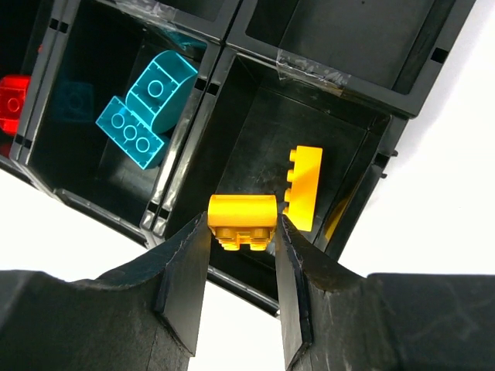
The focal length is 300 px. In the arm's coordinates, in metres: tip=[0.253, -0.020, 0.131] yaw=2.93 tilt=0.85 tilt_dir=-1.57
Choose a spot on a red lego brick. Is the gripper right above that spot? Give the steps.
Red lego brick: pixel (14, 85)
Going straight down, the gripper lands at: (242, 221)
Offset right in the image ≈ -0.254 m
Offset up in the image ≈ 0.107 m
Image right, in the arm's axes = (cos(yaw), sin(yaw)) = (cos(2.93), sin(2.93)) = (-0.978, 0.210)
Image up, in the arm's axes = (-sin(yaw), cos(yaw)) = (-0.210, -0.978)
Move = offset right × image right + offset up × image up = -0.254 × (-0.978, 0.210) + 0.107 × (-0.210, -0.978) = (0.226, -0.158) m
New position = tip + move = (0.253, -0.020) + (0.226, -0.158) = (0.479, -0.178) m
Distance to move = √(0.226² + (-0.158)²) = 0.276 m
Lined up (within 0.02 m)? 0.276 ≥ 0.02, so no
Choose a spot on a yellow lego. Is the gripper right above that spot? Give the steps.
Yellow lego: pixel (240, 218)
Going straight down, the gripper lands at: (242, 221)
Offset right in the image ≈ 0.001 m
Offset up in the image ≈ 0.003 m
Image right, in the arm's axes = (cos(yaw), sin(yaw)) = (cos(2.93), sin(2.93)) = (-0.978, 0.210)
Image up, in the arm's axes = (-sin(yaw), cos(yaw)) = (-0.210, -0.978)
Move = offset right × image right + offset up × image up = 0.001 × (-0.978, 0.210) + 0.003 × (-0.210, -0.978) = (-0.002, -0.003) m
New position = tip + move = (0.253, -0.020) + (-0.002, -0.003) = (0.251, -0.023) m
Distance to move = √((-0.002)² + (-0.003)²) = 0.004 m
Lined up (within 0.02 m)? 0.004 < 0.02, so yes
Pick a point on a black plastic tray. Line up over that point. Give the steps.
Black plastic tray: pixel (104, 46)
Going straight down, the gripper lands at: (242, 221)
Offset right in the image ≈ -0.137 m
Offset up in the image ≈ 0.125 m
Image right, in the arm's axes = (cos(yaw), sin(yaw)) = (cos(2.93), sin(2.93)) = (-0.978, 0.210)
Image up, in the arm's axes = (-sin(yaw), cos(yaw)) = (-0.210, -0.978)
Move = offset right × image right + offset up × image up = -0.137 × (-0.978, 0.210) + 0.125 × (-0.210, -0.978) = (0.108, -0.151) m
New position = tip + move = (0.253, -0.020) + (0.108, -0.151) = (0.361, -0.171) m
Distance to move = √(0.108² + (-0.151)²) = 0.186 m
Lined up to begin with (within 0.02 m)? 0.186 ≥ 0.02, so no
